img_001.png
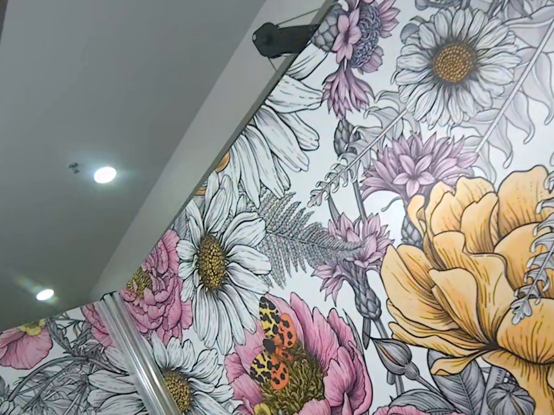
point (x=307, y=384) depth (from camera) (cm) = 66.4
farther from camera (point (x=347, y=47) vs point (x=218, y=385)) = point (x=218, y=385)
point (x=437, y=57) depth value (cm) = 49.8
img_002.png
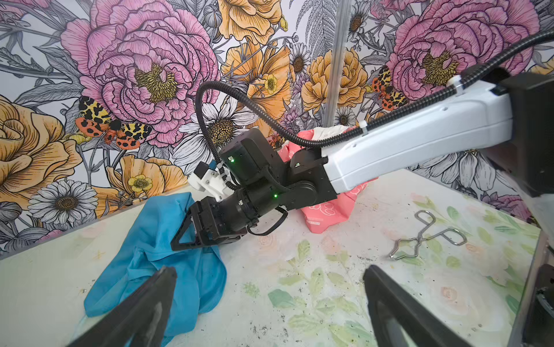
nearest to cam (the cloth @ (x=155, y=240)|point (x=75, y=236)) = cloth @ (x=155, y=240)
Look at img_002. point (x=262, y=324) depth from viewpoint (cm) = 33.7
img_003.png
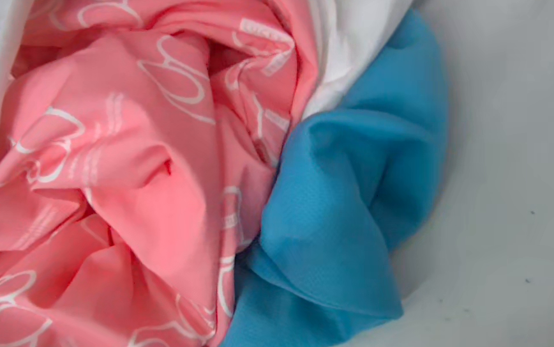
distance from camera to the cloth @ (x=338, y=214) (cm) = 15.0
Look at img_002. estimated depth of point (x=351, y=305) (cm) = 35.7
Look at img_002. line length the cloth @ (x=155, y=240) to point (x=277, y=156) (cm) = 24.3
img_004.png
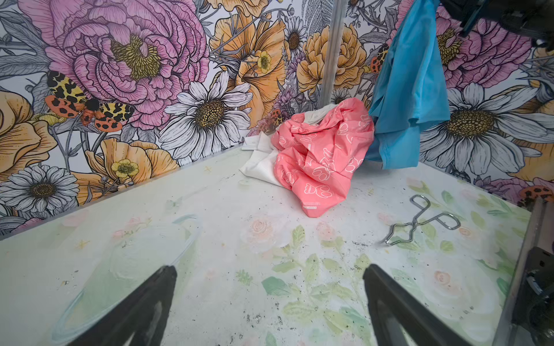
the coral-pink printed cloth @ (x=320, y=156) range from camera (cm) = 46.2
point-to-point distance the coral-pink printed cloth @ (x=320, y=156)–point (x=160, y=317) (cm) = 42.3
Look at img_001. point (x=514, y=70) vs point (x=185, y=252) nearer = point (x=514, y=70)
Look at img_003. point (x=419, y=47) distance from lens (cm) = 17.2
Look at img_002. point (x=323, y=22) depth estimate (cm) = 75.9
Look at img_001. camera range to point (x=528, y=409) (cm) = 45.1
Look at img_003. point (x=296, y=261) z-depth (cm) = 15.4
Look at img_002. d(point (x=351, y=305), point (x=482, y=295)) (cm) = 25.0
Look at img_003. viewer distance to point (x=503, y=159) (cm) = 16.8
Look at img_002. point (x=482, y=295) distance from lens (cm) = 36.5
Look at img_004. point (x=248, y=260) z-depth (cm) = 39.7
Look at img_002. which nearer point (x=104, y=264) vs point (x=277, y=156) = point (x=277, y=156)
